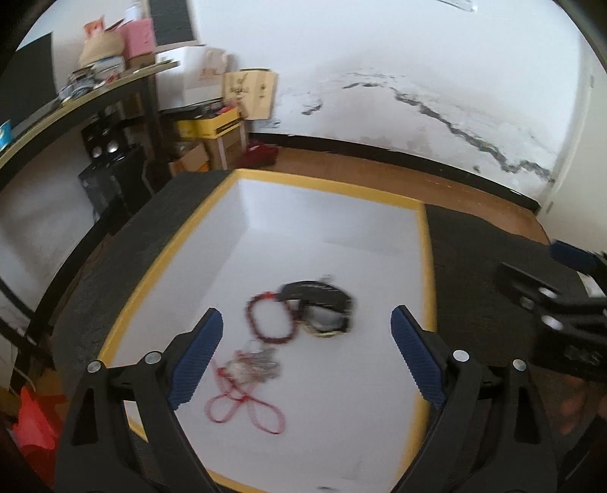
Prompt: hey which is further back, the surface at (149, 375) or the surface at (481, 215)
Response: the surface at (481, 215)

Prompt: Estimate depth: the surface at (248, 244). Give it in millimeters. A rough figure will do. Don't use digits.
Response: three hundred thirty-four millimetres

Prompt: From the camera, how far is the surface at (337, 358) in millimeters? A rough figure will do. Don't use digits.
Response: two hundred twenty-eight millimetres

